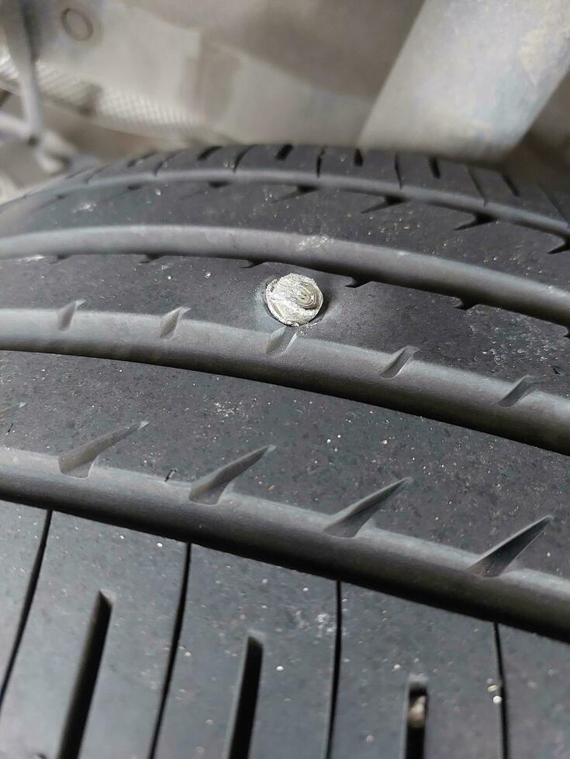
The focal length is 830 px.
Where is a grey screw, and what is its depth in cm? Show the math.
Pixel: (294, 299)
Edge pixels: (265, 293), (321, 306)
Span in the image = sqrt((321 - 265)^2 + (306 - 293)^2) = 57 px
Actual span ≈ 1.0 cm
Depth = focal length * actual span / span in the image = 830 * 1.0 / 57 = 14.6 cm
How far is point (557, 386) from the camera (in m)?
0.140
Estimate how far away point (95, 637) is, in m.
0.123
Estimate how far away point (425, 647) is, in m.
0.121
